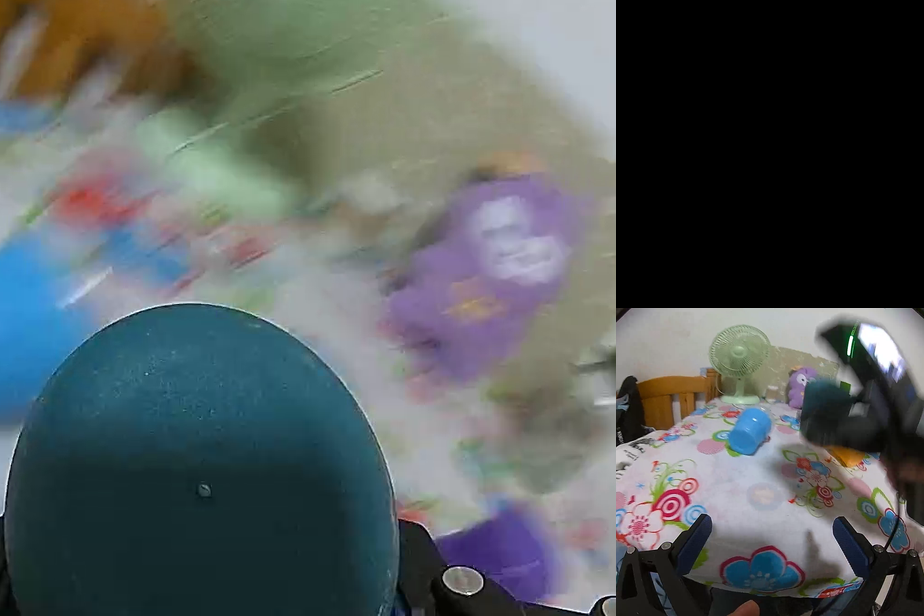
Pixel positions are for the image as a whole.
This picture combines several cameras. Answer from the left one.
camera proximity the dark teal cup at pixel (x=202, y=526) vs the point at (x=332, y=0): the dark teal cup at pixel (x=202, y=526)
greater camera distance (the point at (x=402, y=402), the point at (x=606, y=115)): the point at (x=606, y=115)
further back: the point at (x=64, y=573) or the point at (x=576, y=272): the point at (x=576, y=272)
